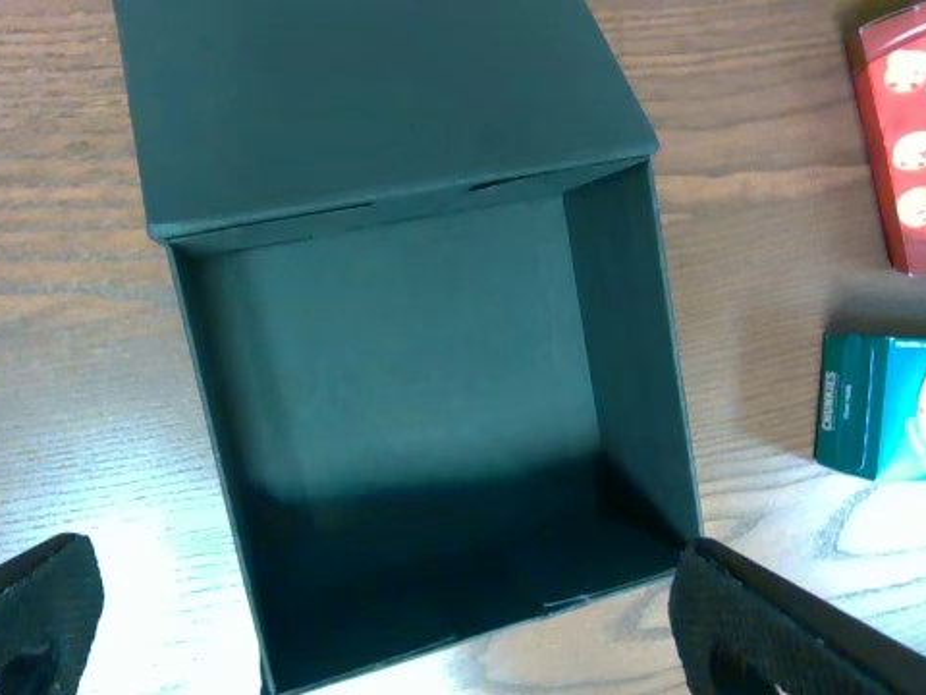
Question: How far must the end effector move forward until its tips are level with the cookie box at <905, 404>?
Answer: 21.6 cm

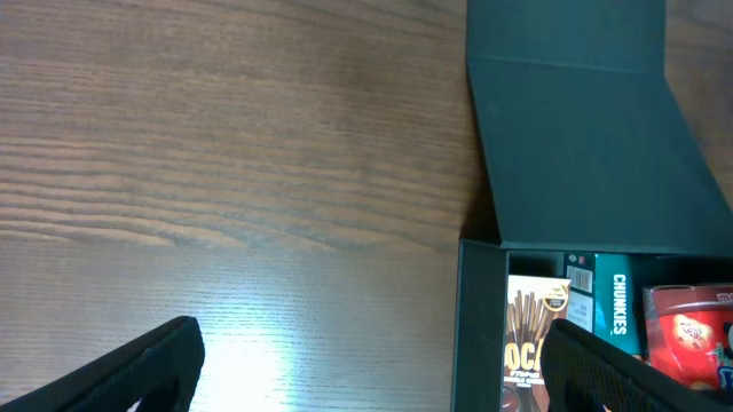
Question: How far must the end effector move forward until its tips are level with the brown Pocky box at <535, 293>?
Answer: 17.4 cm

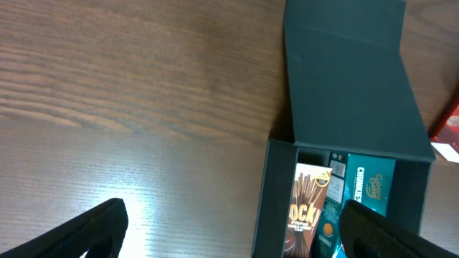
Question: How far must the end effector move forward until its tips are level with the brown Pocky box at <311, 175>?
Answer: 18.5 cm

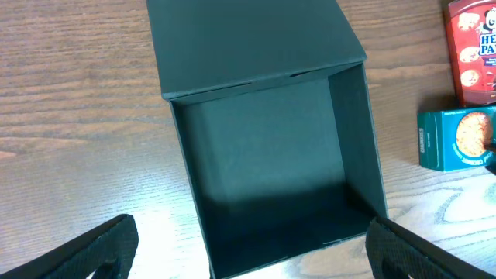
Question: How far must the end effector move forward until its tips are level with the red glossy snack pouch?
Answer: 28.2 cm

